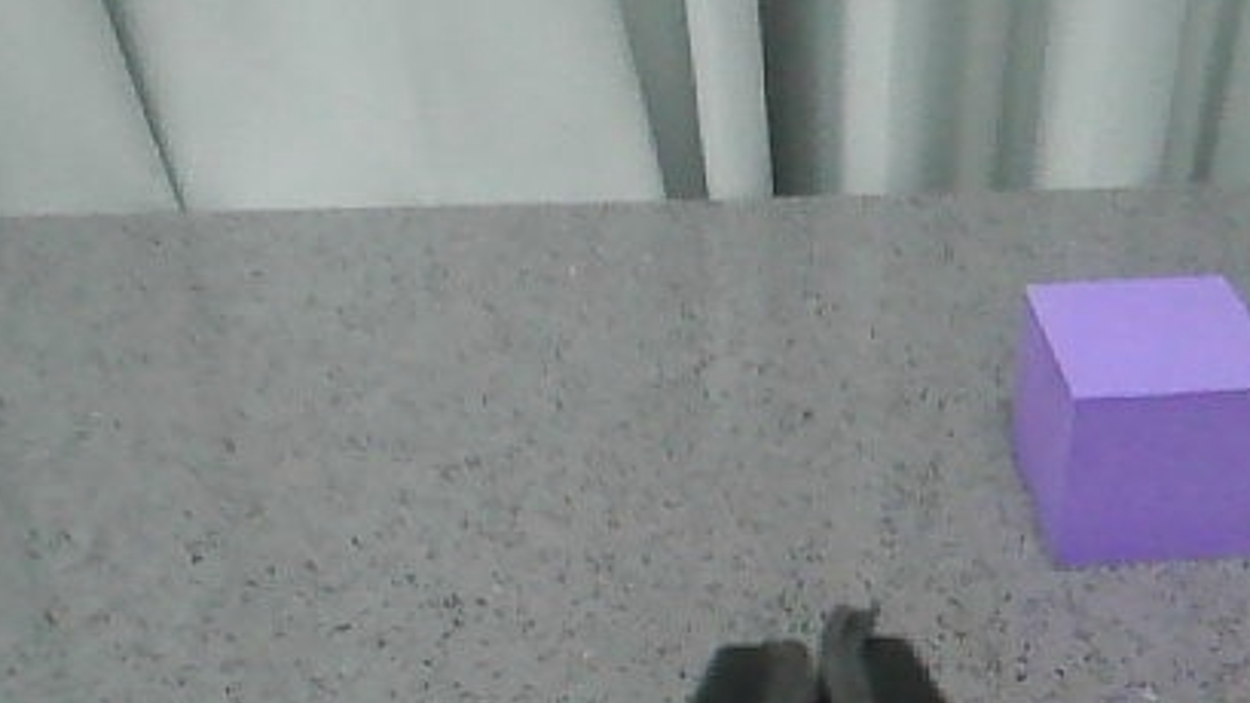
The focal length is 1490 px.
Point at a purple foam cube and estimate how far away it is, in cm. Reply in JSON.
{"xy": [1156, 392], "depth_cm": 39.7}
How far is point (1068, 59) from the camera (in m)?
0.615
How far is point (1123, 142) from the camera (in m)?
0.628
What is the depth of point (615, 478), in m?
0.464
